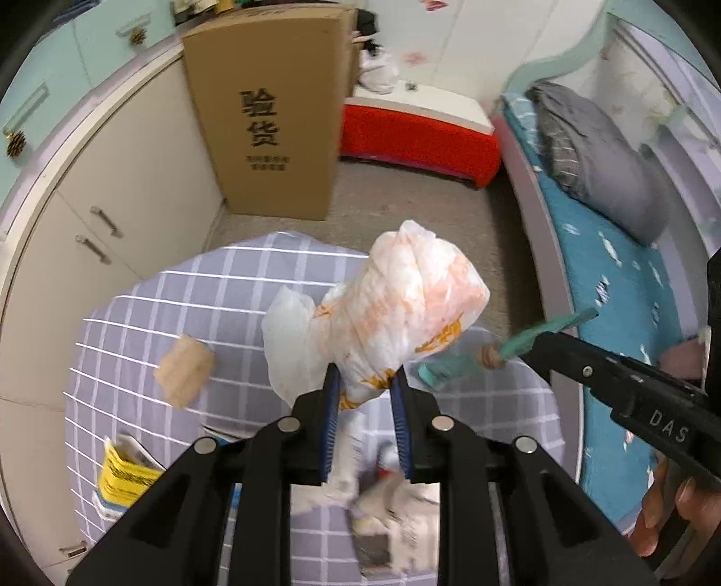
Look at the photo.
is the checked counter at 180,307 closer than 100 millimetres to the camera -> nope
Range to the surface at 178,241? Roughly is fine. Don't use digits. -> seven hundred forty-nine millimetres
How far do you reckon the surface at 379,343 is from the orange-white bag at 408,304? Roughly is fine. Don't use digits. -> eighteen millimetres
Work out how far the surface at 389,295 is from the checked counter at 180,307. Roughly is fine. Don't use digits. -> two hundred thirty-nine millimetres
